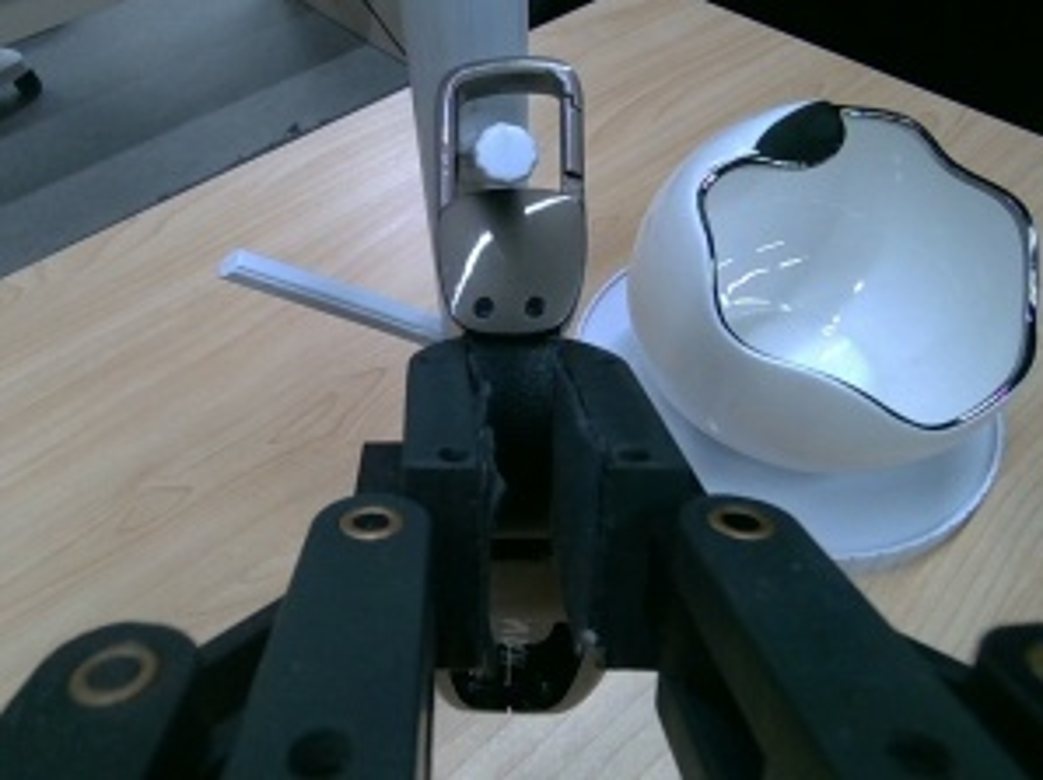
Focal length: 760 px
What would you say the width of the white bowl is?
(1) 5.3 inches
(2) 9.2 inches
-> 1
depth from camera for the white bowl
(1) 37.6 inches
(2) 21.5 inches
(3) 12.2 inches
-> 3
